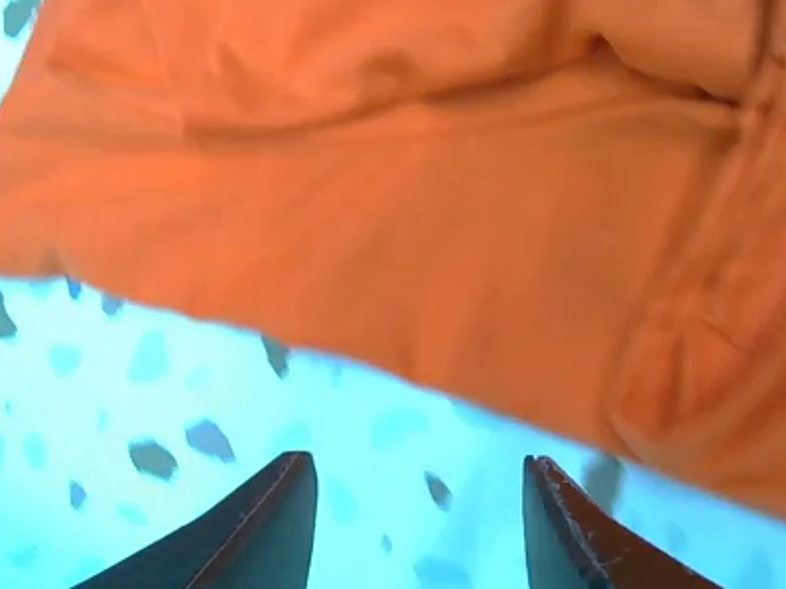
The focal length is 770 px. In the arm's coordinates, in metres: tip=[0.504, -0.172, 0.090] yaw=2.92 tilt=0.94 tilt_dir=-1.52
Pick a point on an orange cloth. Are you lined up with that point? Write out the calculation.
Orange cloth: pixel (676, 164)
Where the gripper would land if lowered vertically: (515, 441)
Offset right in the image ≈ 0.045 m
Offset up in the image ≈ 0.074 m
Image right, in the arm's axes = (cos(yaw), sin(yaw)) = (cos(2.92), sin(2.92)) = (-0.976, 0.220)
Image up, in the arm's axes = (-sin(yaw), cos(yaw)) = (-0.220, -0.976)
Move = offset right × image right + offset up × image up = 0.045 × (-0.976, 0.220) + 0.074 × (-0.220, -0.976) = (-0.060, -0.062) m
Goal = tip + move = (0.504, -0.172) + (-0.060, -0.062) = (0.444, -0.234) m
Distance to move = √((-0.060)² + (-0.062)²) = 0.086 m
Lined up (within 0.02 m)? 0.086 ≥ 0.02, so no
